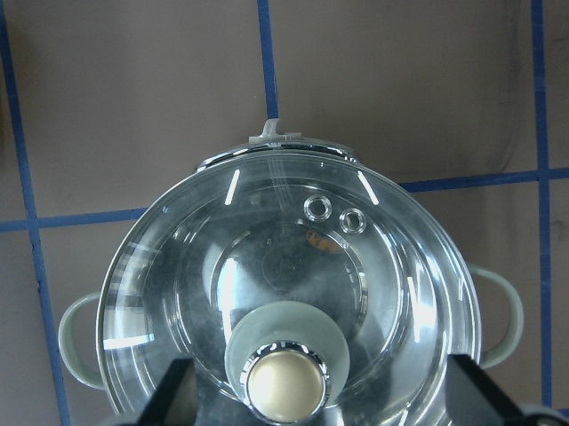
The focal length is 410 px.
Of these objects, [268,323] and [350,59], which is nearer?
[268,323]

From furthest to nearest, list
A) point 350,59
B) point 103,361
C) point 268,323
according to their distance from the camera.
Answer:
point 350,59, point 103,361, point 268,323

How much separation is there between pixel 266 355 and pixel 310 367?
0.075ft

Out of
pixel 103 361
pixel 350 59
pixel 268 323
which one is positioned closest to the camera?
pixel 268 323

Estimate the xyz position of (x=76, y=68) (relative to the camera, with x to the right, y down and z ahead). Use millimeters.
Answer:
(-195, -130, 375)

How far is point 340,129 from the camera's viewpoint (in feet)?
1.232

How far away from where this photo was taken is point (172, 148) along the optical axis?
1.252 ft

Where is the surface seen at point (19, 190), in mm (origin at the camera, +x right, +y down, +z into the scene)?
(-258, -19, 390)

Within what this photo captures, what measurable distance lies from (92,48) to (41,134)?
9.4 centimetres

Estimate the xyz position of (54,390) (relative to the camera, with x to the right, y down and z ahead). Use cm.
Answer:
(-23.8, 18.2, 41.3)

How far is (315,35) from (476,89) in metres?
0.152

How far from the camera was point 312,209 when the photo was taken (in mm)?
284

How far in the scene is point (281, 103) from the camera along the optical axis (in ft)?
1.228

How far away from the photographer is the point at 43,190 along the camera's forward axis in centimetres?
38.9

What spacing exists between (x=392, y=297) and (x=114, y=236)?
10.36 inches

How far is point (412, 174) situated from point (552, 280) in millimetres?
169

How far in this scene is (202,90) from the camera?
37.5 cm

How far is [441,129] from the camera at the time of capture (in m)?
0.373

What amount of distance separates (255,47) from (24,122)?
22.7 centimetres

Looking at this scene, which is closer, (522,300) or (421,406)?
(421,406)

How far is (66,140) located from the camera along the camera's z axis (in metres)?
0.383

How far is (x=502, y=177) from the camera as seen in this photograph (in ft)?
1.235
